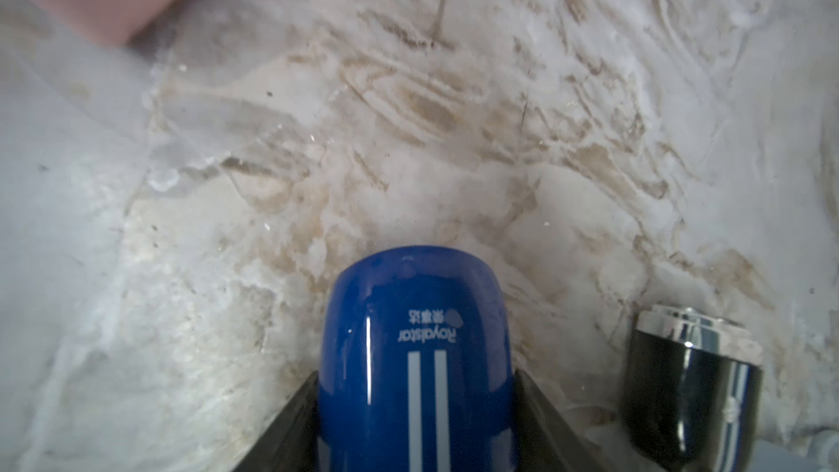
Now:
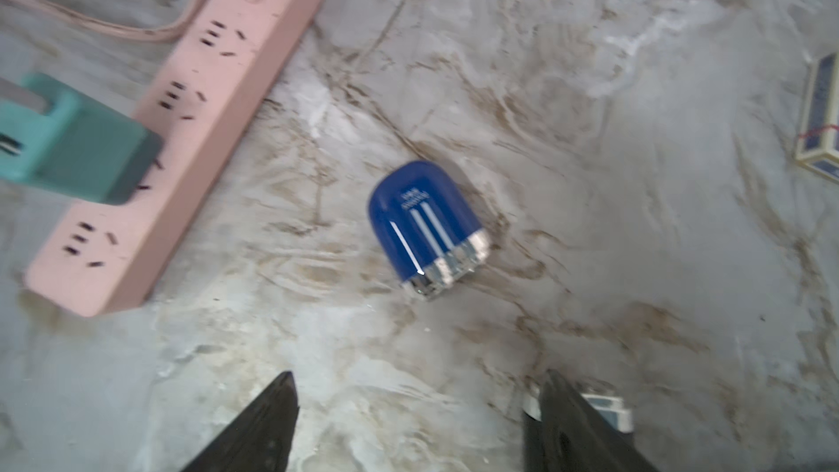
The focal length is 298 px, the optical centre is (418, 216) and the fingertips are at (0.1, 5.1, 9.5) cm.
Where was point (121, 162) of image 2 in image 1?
out of view
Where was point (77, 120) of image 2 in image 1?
out of view
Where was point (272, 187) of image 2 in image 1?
out of view
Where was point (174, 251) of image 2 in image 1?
out of view
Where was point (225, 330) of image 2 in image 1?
[278, 145]
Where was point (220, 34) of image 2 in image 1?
out of view
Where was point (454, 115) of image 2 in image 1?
out of view
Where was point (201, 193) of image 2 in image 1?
out of view
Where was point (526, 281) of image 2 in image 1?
[649, 199]
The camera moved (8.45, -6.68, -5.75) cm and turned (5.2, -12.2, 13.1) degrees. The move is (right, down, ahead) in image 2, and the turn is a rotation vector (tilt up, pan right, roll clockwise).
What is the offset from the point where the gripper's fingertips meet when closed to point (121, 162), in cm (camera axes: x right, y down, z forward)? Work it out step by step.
Match in image 1: out of view, so can't triangulate
Depth ~ 14.7 cm
Right of the camera ~ -14.7 cm
Down from the camera ~ -2.5 cm
Offset = (right, down, depth) - fingertips = (-14.7, -2.5, 14.7) - (0.1, 5.1, 9.5) = (-14.8, -7.6, 5.2) cm
Between the fingers? no
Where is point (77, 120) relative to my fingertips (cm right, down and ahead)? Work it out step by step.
Match in image 1: out of view, so can't triangulate
Depth ~ 12.2 cm
Right of the camera ~ -14.0 cm
Down from the camera ~ -3.7 cm
Offset = (right, down, depth) - fingertips = (-14.0, -3.7, 12.2) - (0.1, 5.1, 9.5) = (-14.1, -8.8, 2.7) cm
Between the fingers? no
